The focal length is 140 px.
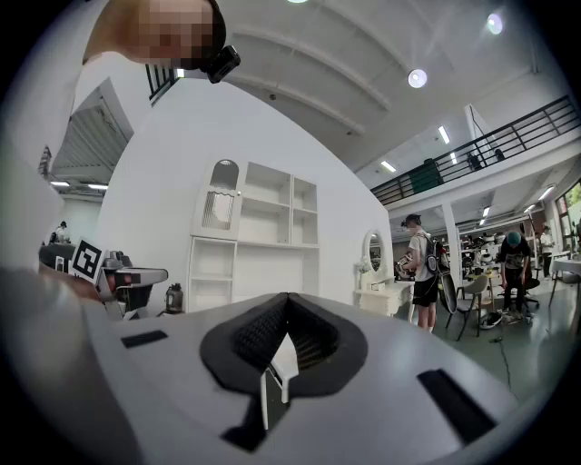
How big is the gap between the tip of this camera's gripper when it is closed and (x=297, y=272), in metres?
1.292

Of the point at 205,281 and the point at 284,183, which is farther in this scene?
the point at 284,183

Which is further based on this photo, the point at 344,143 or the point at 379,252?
the point at 344,143

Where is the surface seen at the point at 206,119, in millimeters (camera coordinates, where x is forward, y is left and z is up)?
(1139, 929, 1215)

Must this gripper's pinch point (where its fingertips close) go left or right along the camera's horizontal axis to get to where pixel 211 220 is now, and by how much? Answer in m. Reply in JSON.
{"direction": "left", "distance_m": 0.500}

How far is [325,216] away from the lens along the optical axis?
1583 mm

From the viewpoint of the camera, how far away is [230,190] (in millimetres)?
903

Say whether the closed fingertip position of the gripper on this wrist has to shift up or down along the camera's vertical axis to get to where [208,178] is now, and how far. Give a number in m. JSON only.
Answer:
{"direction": "up", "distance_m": 0.404}

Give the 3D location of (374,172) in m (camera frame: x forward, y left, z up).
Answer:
(5.670, -4.008, 2.704)

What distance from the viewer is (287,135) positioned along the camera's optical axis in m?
1.607

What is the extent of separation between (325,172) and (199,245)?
1693mm

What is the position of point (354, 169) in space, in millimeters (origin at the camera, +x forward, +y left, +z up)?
(5229, -2713, 2515)

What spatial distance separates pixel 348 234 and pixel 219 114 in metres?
2.176

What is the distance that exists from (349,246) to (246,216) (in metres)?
1.294

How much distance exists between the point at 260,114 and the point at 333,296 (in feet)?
8.067

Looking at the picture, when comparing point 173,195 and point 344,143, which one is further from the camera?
point 344,143

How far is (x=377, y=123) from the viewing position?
3.978m

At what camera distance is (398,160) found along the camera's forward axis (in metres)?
4.558

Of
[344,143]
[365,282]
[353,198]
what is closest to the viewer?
[365,282]

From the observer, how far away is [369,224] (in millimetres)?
1981

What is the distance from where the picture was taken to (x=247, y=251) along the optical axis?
1.153m

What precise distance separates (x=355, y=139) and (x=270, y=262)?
5.986 metres

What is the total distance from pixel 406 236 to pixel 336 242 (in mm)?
6414

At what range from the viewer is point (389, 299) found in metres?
1.178

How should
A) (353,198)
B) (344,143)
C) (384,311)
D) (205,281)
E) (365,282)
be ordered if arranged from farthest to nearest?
(344,143), (353,198), (365,282), (384,311), (205,281)

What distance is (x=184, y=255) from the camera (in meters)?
0.899

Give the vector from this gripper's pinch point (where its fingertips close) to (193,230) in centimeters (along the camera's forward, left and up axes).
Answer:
(64.4, 59.2, 4.4)
